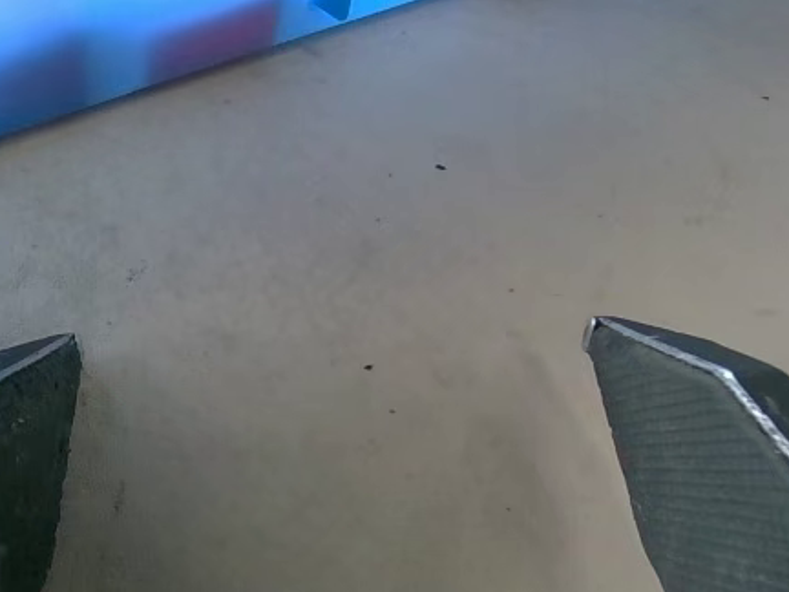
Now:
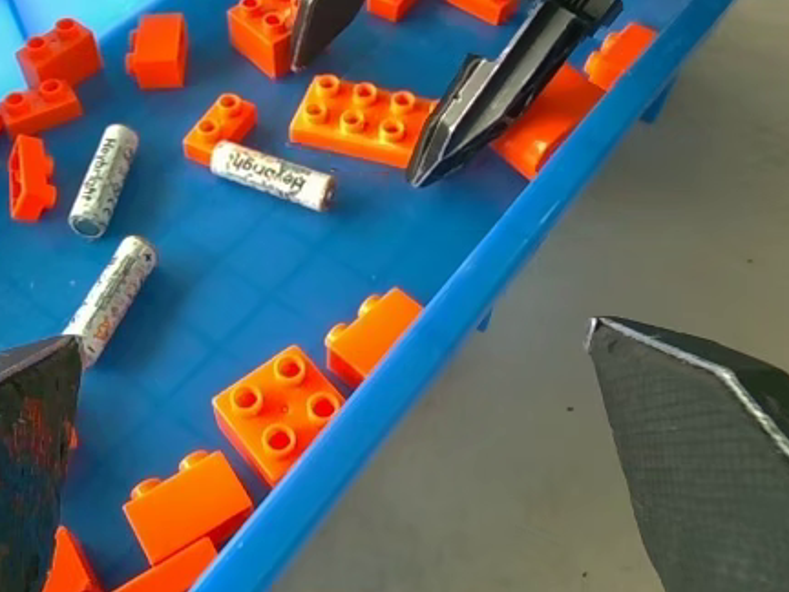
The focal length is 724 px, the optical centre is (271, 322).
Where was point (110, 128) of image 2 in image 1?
out of view
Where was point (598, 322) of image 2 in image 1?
on the gripper
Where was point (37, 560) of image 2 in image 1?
on the gripper
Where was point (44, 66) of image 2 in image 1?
out of view
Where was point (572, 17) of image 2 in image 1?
out of view
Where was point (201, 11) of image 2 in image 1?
out of view
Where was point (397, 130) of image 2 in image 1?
out of view
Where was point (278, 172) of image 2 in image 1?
out of view
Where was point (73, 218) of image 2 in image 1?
out of view
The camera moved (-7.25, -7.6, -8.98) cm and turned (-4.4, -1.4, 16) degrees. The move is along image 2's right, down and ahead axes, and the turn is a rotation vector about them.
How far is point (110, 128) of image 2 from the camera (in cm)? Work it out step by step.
Match in image 1: out of view, so can't triangulate
Depth by eye: about 24.9 cm
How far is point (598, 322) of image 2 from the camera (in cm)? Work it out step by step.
Match in image 1: it moves with the camera, so can't triangulate
Depth by eye: about 10.2 cm
